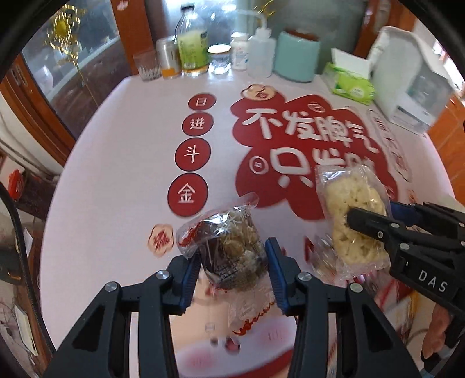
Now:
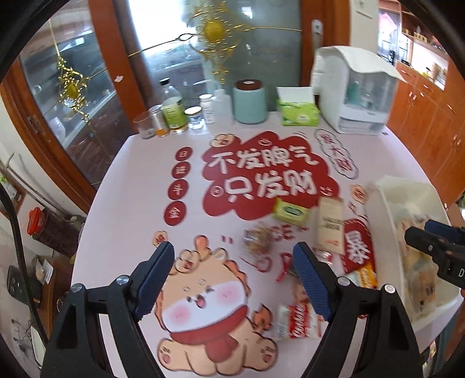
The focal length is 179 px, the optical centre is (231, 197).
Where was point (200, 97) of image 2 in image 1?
[232, 35]
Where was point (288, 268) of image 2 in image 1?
hidden
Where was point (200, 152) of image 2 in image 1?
[227, 103]
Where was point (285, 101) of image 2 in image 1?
[338, 66]
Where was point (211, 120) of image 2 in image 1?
[240, 66]
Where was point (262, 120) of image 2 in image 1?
[309, 80]
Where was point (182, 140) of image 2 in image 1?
[200, 85]
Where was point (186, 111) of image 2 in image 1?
[210, 48]
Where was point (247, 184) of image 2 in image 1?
[303, 162]
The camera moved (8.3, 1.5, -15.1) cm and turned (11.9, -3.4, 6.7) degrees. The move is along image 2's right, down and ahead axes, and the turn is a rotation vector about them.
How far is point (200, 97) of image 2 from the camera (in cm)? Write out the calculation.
In image 1: (232, 35)
Lens distortion: too large to triangulate
Depth by eye ≈ 51.4 cm
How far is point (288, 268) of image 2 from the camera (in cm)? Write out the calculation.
In image 1: hidden, so can't triangulate
Depth by eye ≈ 28.2 cm
